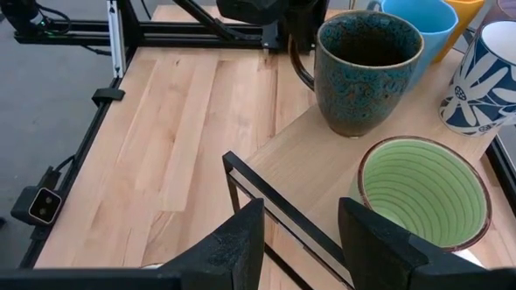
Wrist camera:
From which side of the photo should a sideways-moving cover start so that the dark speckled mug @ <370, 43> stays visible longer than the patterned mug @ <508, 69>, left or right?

Right

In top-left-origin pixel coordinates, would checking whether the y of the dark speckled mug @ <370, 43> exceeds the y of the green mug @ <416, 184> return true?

No

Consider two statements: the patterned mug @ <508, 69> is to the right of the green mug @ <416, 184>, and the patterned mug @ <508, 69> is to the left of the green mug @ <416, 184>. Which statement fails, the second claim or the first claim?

The second claim

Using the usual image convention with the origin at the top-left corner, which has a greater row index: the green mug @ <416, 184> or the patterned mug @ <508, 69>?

The green mug

